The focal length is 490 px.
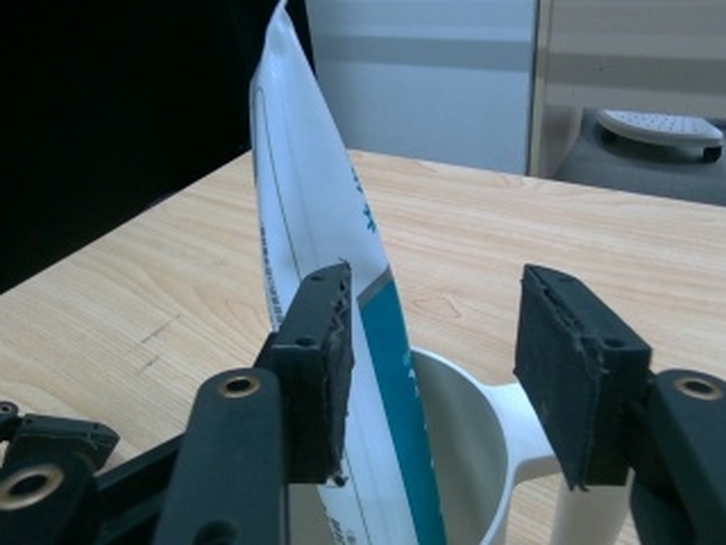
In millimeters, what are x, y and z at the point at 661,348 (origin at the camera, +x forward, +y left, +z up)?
(253, -160, -41)

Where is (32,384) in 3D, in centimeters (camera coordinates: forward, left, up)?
(30.1, 19.3, -6.6)

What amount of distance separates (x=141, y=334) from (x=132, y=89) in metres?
1.242

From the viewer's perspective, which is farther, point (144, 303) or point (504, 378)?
point (144, 303)

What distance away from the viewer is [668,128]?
5.110 feet

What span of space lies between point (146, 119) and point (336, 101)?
54.3cm

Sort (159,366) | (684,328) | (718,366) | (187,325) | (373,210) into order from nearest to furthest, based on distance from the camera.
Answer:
(718,366) < (684,328) < (159,366) < (187,325) < (373,210)

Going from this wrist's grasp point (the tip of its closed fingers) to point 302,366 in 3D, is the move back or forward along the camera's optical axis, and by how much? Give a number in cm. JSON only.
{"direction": "back", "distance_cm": 4.1}

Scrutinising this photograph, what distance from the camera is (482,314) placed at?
293 mm

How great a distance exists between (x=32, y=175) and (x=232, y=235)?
42.80 inches

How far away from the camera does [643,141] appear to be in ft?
5.644

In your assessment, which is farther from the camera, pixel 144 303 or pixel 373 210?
pixel 373 210

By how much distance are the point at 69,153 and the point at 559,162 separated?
1434mm

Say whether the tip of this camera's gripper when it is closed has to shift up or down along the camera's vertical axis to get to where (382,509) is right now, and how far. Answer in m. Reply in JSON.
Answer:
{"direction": "down", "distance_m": 0.051}

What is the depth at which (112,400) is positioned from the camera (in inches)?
11.07

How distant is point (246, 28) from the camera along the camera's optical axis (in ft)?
4.032

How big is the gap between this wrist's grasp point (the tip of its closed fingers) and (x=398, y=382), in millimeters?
24

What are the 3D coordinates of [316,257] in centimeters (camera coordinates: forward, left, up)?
(12.7, 1.2, 0.4)

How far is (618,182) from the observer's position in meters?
1.527

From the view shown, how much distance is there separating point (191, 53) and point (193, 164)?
1.076 feet

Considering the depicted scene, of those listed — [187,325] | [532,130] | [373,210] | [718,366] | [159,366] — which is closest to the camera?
[718,366]

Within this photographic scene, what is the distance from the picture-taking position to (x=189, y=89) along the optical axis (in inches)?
58.17

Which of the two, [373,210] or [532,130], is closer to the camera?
[373,210]

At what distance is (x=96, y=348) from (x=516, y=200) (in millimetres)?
319

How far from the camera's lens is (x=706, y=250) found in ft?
1.020

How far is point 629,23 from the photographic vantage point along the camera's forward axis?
3.567 feet

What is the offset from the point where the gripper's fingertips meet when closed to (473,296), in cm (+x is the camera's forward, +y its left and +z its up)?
(19.6, -5.4, -0.9)
